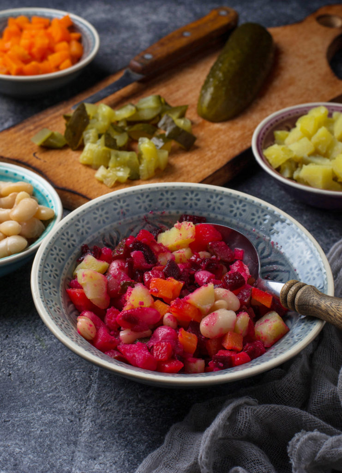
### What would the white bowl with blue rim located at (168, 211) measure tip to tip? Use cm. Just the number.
16.9

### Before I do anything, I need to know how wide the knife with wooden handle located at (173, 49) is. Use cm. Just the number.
2.5

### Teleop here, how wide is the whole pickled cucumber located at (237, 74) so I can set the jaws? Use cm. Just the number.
4.1

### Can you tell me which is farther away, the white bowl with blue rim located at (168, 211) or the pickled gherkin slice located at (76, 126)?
pickled gherkin slice

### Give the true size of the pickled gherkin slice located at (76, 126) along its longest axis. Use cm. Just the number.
3.4

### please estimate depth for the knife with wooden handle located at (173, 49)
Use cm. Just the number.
57.4

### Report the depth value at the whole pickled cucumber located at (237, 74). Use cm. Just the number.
53.9

